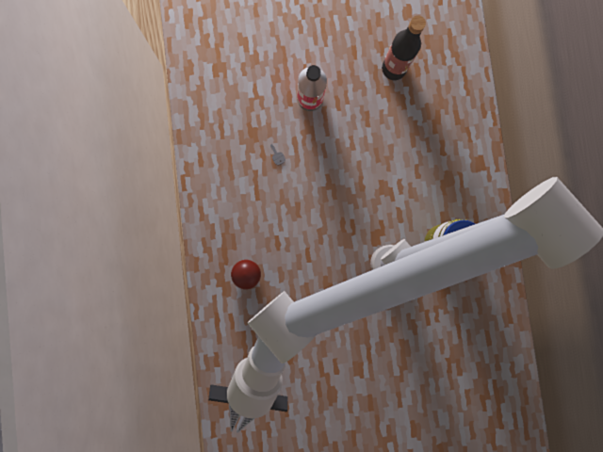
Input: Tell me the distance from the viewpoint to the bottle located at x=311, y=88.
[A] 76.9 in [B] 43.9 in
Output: [B] 43.9 in
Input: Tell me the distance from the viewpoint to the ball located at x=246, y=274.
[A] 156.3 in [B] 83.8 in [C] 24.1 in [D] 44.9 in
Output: [D] 44.9 in
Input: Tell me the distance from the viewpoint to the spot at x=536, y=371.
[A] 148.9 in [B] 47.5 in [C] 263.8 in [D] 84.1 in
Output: [B] 47.5 in
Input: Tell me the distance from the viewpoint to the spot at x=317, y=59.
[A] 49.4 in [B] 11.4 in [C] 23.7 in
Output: [A] 49.4 in
